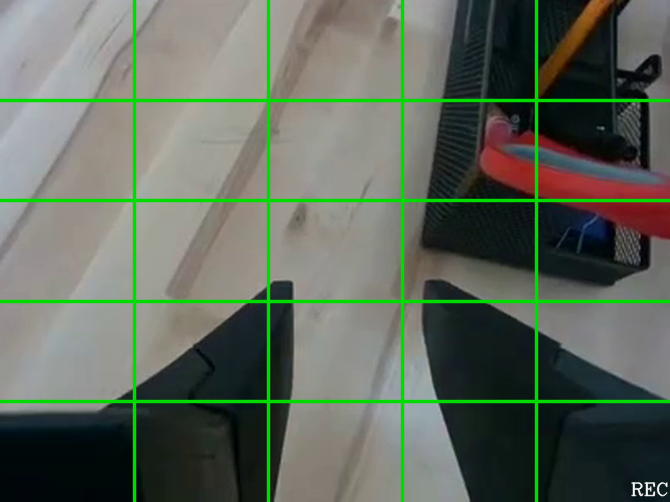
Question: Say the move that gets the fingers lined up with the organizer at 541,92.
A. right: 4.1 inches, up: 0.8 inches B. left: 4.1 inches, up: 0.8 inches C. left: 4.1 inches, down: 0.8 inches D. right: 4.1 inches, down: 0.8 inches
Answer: A.

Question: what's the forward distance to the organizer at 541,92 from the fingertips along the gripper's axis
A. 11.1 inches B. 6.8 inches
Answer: B.

